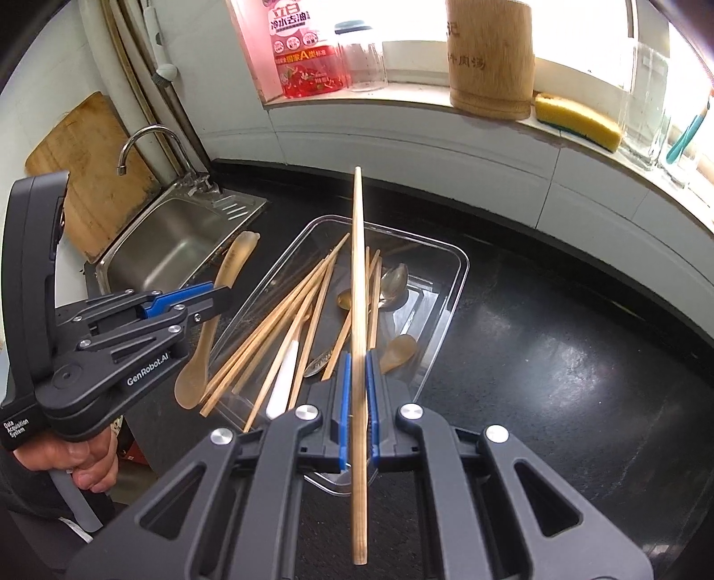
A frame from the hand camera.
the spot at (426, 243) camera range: 29.9 cm.
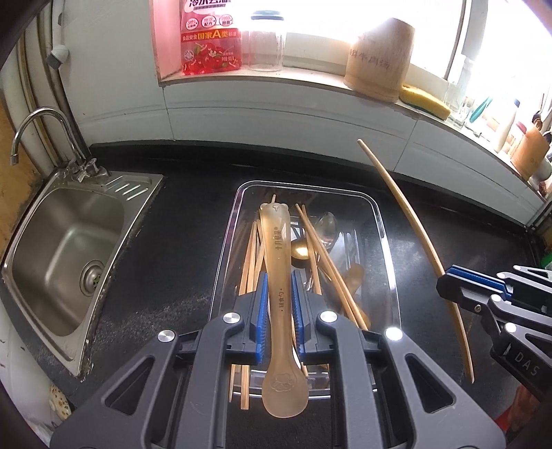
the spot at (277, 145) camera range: 36.4 cm.
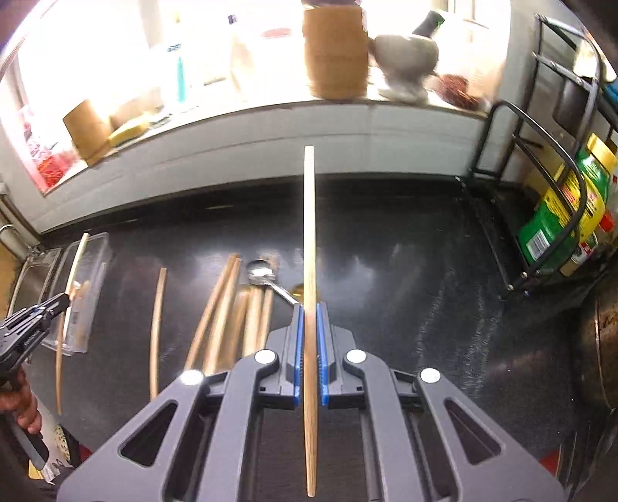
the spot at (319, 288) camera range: 31.2 cm.
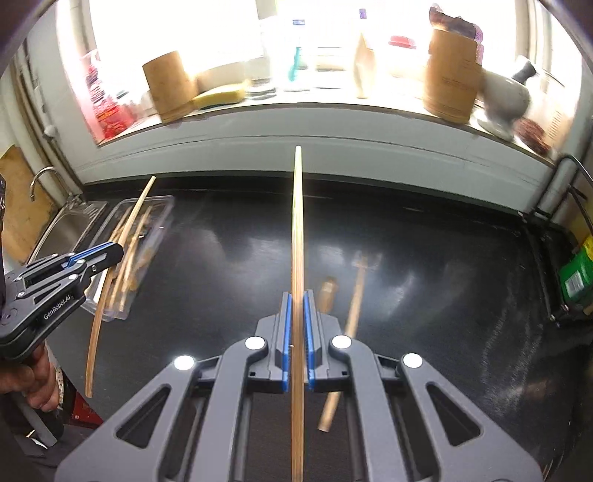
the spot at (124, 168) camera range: 48.7 cm.
